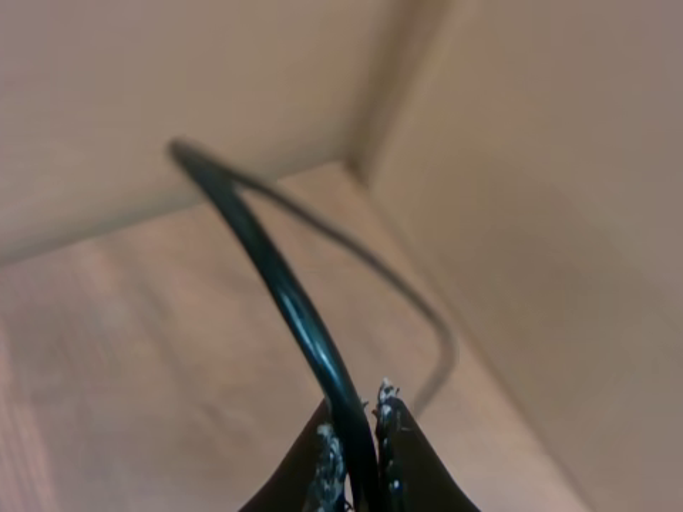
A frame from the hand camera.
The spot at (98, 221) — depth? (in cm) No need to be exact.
46 cm
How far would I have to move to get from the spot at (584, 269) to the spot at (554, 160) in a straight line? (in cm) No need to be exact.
9 cm
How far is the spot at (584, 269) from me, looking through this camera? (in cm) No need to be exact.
35 cm
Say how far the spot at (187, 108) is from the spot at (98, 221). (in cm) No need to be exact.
15 cm
